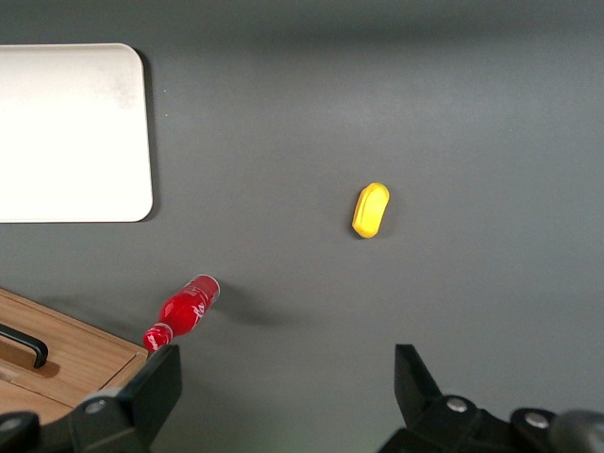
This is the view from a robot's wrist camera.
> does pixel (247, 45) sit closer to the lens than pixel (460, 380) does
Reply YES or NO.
YES
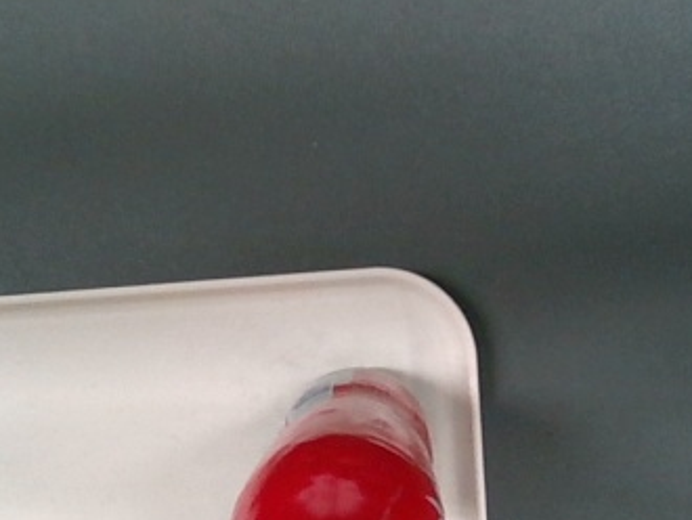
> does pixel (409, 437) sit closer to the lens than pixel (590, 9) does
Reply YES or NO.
YES
